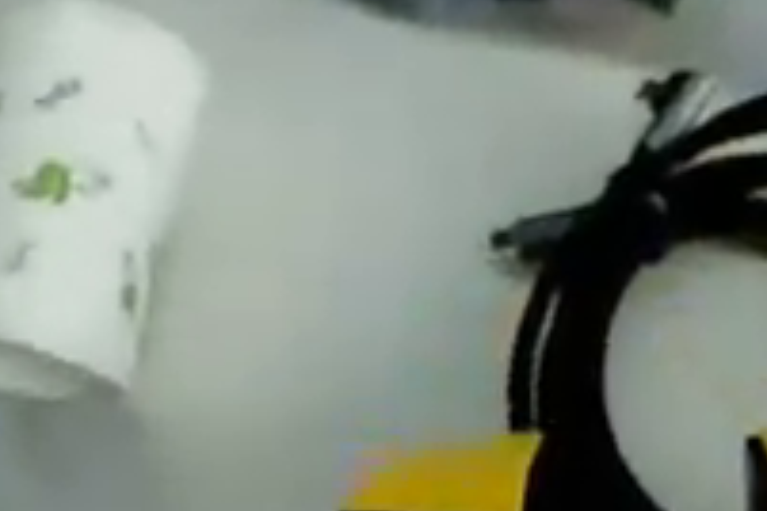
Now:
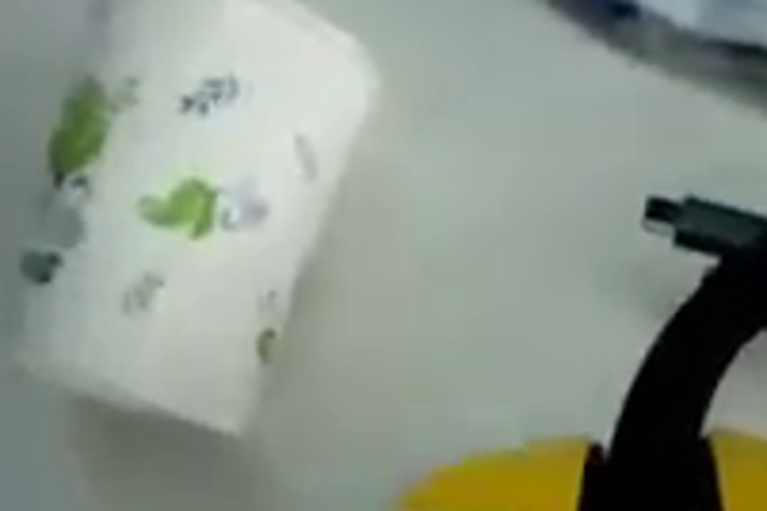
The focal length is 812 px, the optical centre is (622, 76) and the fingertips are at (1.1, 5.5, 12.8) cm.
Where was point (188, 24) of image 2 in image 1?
[37, 43]
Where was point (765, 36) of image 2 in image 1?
out of view
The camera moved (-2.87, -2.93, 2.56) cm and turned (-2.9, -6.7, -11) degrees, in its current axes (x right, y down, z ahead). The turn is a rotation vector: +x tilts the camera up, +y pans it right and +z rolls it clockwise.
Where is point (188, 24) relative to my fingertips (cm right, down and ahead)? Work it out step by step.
Same point in image 1: (37, 43)
Lens distortion: too large to triangulate
Estimated depth ~ 13.8 cm
Right of the camera ~ -8.2 cm
Down from the camera ~ -1.0 cm
Offset = (right, down, depth) - fingertips = (-8.2, -1.0, 13.8) - (1.1, 5.5, 12.8) = (-9.3, -6.5, 1.0) cm
Between the fingers? no
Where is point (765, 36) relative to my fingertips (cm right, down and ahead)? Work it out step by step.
Same point in image 1: out of view, so can't triangulate
Estimated depth ~ 18.9 cm
Right of the camera = (x - centre x) * depth / focal length = (765 - 622) * 18.9 / 812 = 3.3 cm
Down from the camera = (y - centre y) * depth / focal length = (36 - 76) * 18.9 / 812 = -0.9 cm
Offset = (right, down, depth) - fingertips = (3.3, -0.9, 18.9) - (1.1, 5.5, 12.8) = (2.2, -6.4, 6.1) cm
Between the fingers? no
